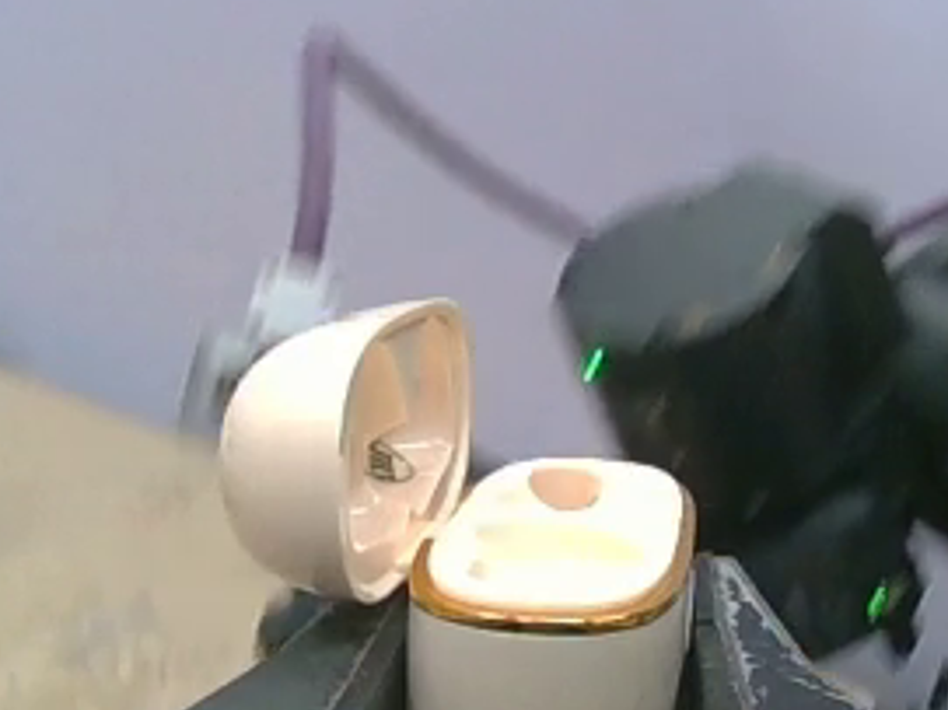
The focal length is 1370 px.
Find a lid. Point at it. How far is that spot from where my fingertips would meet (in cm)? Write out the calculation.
Where the fingertips would meet: at (562, 600), depth ≈ 14.8 cm
Lid: at (348, 424), depth ≈ 10.9 cm
Forward = object depth − fingertip depth = 10.9 − 14.8 = -3.9 cm
Right of the fingertips ≈ -1.5 cm
Down from the fingertips ≈ -2.0 cm
Total distance = √(forward² + right² + down²) = √((-3.9)² + (-1.5)² + (-2.0)²) = 4.6 cm
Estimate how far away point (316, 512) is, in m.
0.11
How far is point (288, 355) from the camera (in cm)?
11.4
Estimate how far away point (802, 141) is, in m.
0.76
